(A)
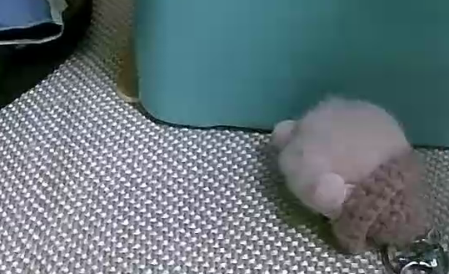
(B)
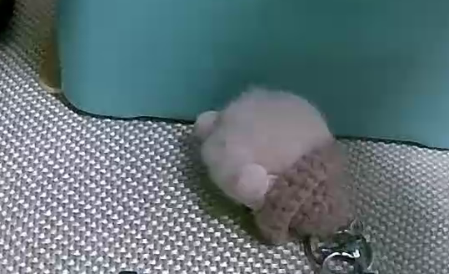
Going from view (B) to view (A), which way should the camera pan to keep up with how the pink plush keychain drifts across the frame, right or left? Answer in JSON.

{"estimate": "right"}

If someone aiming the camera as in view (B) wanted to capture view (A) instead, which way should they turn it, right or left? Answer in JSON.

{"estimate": "left"}

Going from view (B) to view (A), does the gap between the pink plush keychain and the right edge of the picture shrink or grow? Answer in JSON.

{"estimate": "shrink"}

